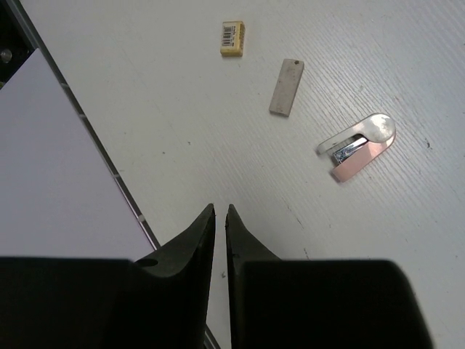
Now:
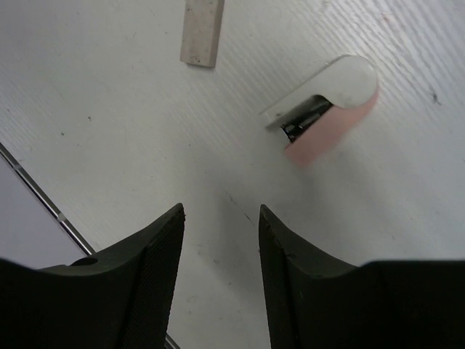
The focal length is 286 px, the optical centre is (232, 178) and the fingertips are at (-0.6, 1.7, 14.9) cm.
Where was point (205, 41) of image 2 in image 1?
[287, 100]
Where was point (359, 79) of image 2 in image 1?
[385, 126]
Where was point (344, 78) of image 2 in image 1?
[375, 125]
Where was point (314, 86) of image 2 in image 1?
[356, 129]
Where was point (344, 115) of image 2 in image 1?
[374, 148]
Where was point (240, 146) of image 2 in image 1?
[299, 168]
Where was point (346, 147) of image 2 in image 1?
[374, 173]
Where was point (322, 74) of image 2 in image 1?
[362, 122]
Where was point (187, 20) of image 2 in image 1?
[278, 87]
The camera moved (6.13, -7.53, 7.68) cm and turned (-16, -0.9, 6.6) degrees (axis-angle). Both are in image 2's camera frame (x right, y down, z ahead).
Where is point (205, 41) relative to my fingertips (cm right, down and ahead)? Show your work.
In image 1: (287, 100)
Lens distortion: small
With the camera's turn undone = (287, 100) rotated by (16, 0.9, -6.6) degrees = (284, -3)
Shift in x = 284 - 205 = 79 px
Pixels from centre = 284 - 232 = 52 px
Depth = (focal length * move right - pixels from centre * move ahead) / shift = (286 * 6.13 - 52 * 7.68) / 79 = (1753.18 - 399.36) / 79 = 1353.82 / 79 = 17.1 cm
Right of the camera = (x - centre x) * depth / focal length = (205 - 232) * 17.1 / 286 = -1.6 cm
Down from the camera = (y - centre y) * depth / focal length = (41 - 178) * 17.1 / 286 = -8.2 cm
From the fingertips = (right, down, depth) - fingertips = (-1.6, -8.2, 17.1) - (-0.6, 1.7, 14.9) = (-1.0, -9.9, 2.2) cm
Is that point where the fingertips would close? no
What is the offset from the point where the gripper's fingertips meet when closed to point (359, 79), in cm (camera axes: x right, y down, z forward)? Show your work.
In image 1: (385, 126)
Lens distortion: small
With the camera's turn undone = (385, 126) rotated by (16, 0.9, -6.6) degrees = (395, 15)
Shift in y = 15 - 79 = -64 px
Pixels from centre = 15 - 178 = -163 px
Depth = (focal length * move down - pixels from centre * move ahead) / shift = (286 * (-7.53) - (-163) * 7.68) / (-64) = (-2153.58 - (-1251.84)) / (-64) = -901.74 / (-64) = 14.1 cm
Right of the camera = (x - centre x) * depth / focal length = (359 - 232) * 14.1 / 286 = 6.3 cm
Down from the camera = (y - centre y) * depth / focal length = (79 - 178) * 14.1 / 286 = -4.9 cm
From the fingertips = (right, down, depth) - fingertips = (6.3, -4.9, 14.1) - (-0.6, 1.7, 14.9) = (6.9, -6.6, -0.8) cm
Is that point where the fingertips would close? no
